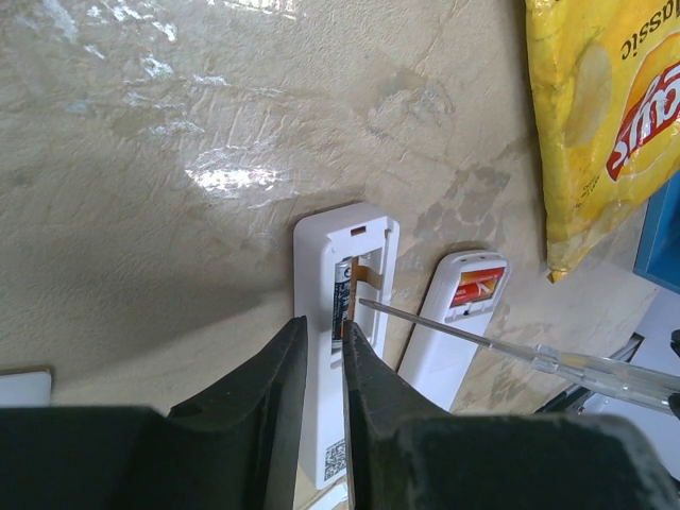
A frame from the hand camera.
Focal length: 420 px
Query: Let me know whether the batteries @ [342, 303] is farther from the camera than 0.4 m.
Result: No.
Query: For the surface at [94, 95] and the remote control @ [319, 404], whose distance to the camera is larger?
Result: remote control @ [319, 404]
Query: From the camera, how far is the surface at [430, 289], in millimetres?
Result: 220
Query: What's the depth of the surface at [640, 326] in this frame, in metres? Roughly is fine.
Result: 0.71
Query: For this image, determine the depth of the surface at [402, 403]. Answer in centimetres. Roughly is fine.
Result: 8
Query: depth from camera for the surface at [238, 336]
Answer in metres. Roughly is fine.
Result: 0.16
